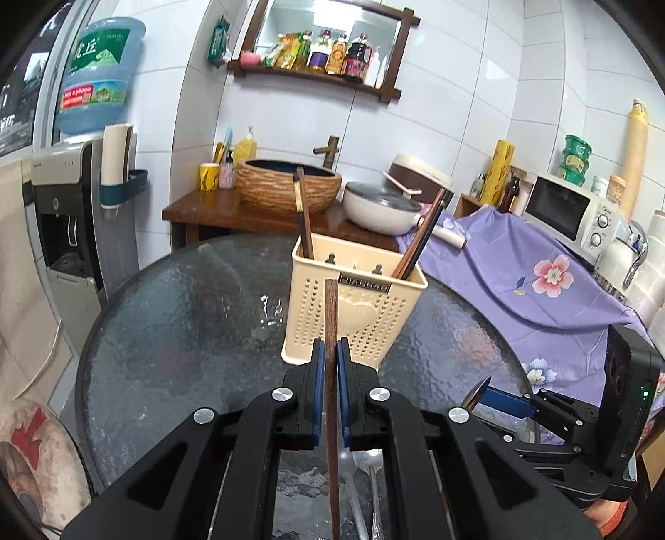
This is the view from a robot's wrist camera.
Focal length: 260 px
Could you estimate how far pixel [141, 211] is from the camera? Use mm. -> 716 mm, roughly.
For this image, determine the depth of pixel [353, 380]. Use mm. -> Around 86 mm.
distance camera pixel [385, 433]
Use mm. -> About 64 mm from the camera.
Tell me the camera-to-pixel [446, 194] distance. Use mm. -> Looks like 286 mm.
